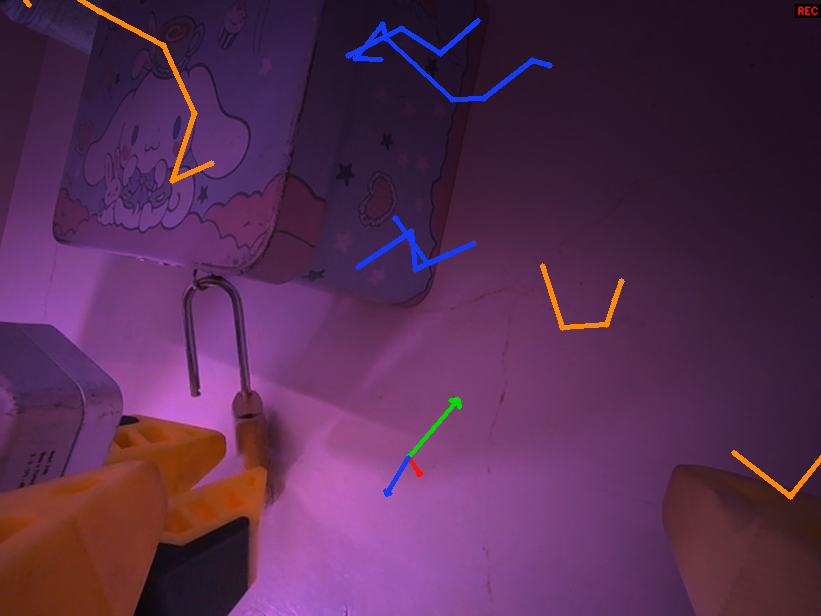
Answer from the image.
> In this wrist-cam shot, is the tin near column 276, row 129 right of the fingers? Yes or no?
No
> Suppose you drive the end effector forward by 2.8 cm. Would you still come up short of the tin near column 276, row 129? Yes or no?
Yes
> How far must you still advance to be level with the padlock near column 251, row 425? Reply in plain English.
The remaining forward travel before the fingers are even with the padlock near column 251, row 425 is 9.6 cm.
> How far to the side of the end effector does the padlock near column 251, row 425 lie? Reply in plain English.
The lateral offset of the padlock near column 251, row 425 from the gripper fingertips is 6.8 cm left.
